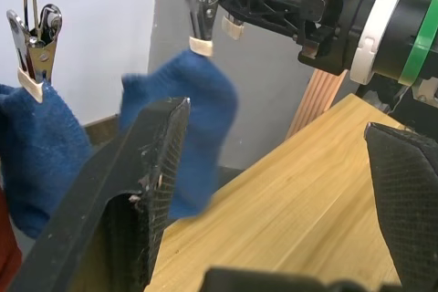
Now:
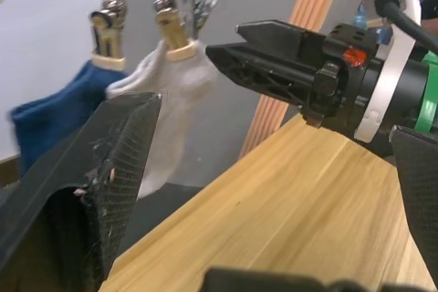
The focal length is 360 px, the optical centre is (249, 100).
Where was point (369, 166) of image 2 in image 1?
hidden
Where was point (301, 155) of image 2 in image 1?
[352, 136]
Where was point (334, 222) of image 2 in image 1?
hidden
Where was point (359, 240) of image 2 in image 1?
hidden
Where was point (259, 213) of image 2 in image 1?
[311, 190]
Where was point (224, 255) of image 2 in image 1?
[277, 226]
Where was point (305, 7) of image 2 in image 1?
out of view
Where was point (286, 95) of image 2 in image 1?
moved
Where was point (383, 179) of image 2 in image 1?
out of view
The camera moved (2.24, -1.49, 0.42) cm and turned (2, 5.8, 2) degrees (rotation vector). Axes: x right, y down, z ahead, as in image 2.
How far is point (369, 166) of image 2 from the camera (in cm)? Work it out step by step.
In image 1: hidden, so can't triangulate
Depth by eye: about 51.6 cm
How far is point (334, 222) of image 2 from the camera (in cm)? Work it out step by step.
In image 1: hidden, so can't triangulate
Depth by eye: about 43.0 cm
